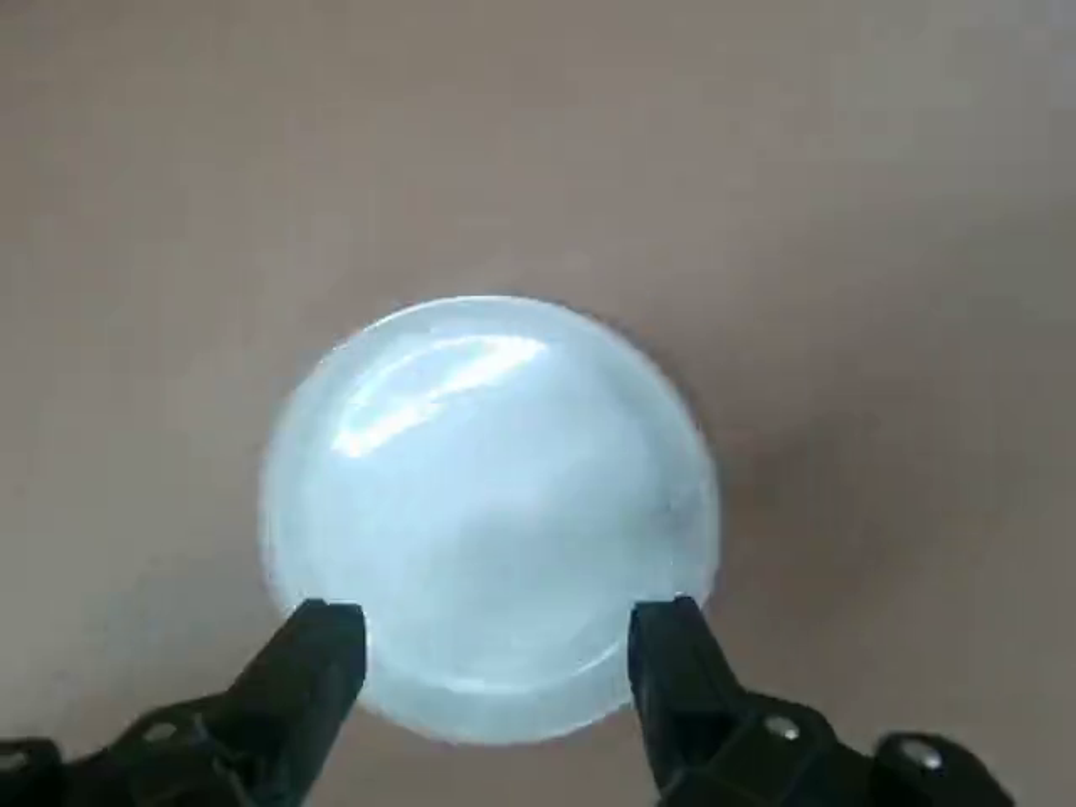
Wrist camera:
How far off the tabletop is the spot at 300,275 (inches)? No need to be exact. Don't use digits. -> zero inches
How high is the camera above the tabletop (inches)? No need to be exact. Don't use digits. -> eleven inches
